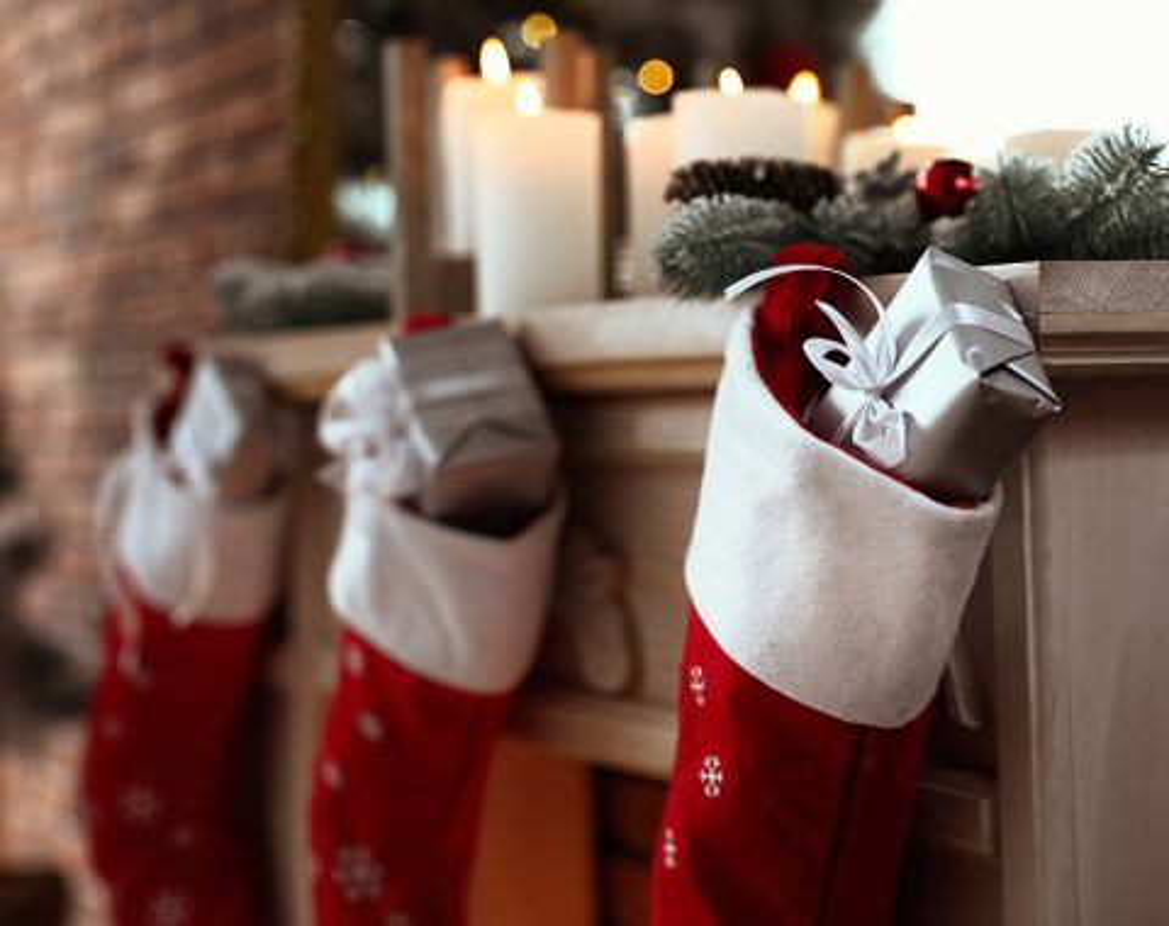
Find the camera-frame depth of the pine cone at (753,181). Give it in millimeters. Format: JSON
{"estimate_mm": 1265}
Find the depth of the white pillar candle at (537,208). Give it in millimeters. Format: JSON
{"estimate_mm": 1443}
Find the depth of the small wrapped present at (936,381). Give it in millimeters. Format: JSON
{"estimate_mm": 1064}
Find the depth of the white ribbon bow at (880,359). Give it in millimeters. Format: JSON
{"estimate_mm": 1103}
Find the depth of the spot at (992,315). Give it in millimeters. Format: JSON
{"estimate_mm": 1068}
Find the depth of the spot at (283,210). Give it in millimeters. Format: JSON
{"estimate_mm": 1955}
